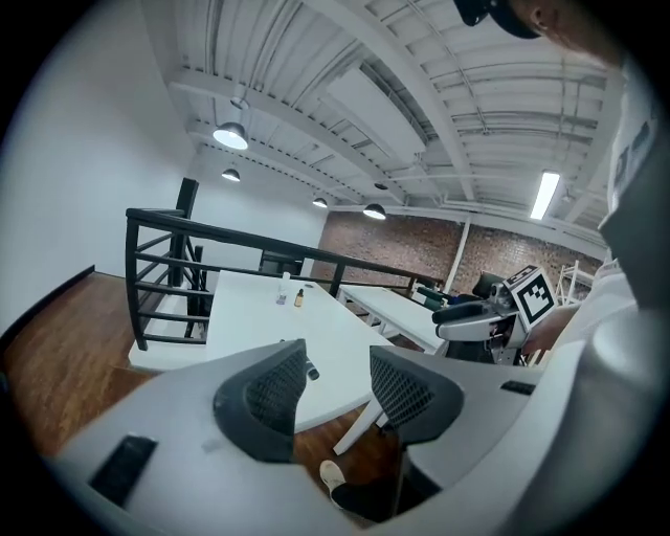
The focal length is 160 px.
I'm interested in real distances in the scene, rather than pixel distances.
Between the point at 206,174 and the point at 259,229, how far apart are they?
268.7cm

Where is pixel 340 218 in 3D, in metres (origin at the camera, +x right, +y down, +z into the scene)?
(0.094, -1.912, 6.605)

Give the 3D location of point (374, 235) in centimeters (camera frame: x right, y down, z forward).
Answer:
(117.6, -92.7, 511.2)

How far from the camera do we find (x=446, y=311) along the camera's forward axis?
0.866 ft

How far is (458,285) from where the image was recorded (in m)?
3.024

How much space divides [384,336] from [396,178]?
2.842 m

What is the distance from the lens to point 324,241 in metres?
7.246

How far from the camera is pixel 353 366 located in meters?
0.406

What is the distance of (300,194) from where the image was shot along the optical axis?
6080 millimetres

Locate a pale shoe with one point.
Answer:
(332, 476)

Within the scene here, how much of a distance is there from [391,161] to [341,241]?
3748mm

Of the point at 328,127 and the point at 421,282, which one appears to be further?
the point at 328,127

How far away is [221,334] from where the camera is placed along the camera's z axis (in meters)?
0.350

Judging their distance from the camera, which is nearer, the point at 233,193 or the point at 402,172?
the point at 402,172

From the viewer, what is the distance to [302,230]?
659.1cm

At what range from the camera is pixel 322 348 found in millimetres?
455

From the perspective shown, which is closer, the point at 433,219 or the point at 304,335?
the point at 304,335

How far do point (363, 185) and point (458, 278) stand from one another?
373.1 cm
